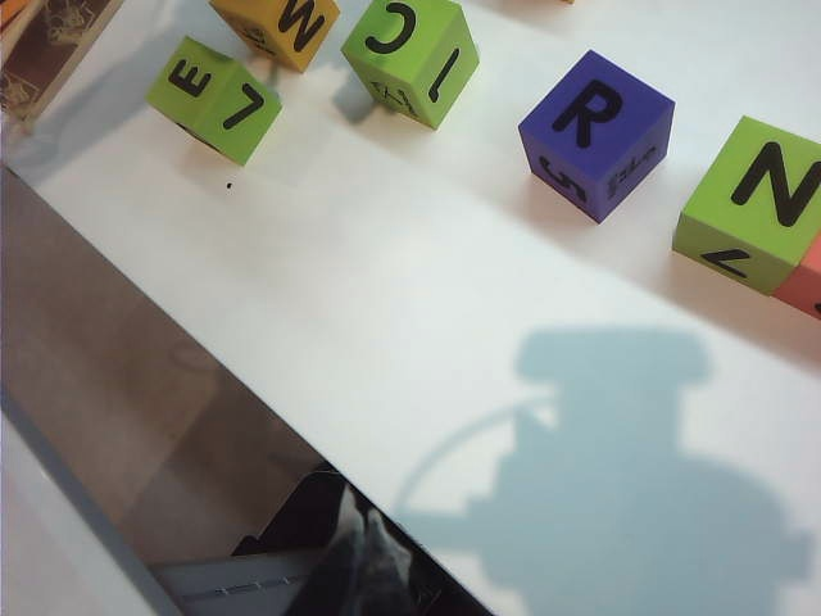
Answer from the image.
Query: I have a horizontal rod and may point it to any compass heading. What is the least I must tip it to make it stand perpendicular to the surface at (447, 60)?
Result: 1 degree
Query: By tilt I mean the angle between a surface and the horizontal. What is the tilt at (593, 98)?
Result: 0 degrees
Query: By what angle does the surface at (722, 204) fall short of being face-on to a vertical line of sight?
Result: 0 degrees
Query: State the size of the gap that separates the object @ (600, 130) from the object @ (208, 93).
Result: 18.0 cm
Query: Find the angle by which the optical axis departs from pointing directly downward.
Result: 23 degrees
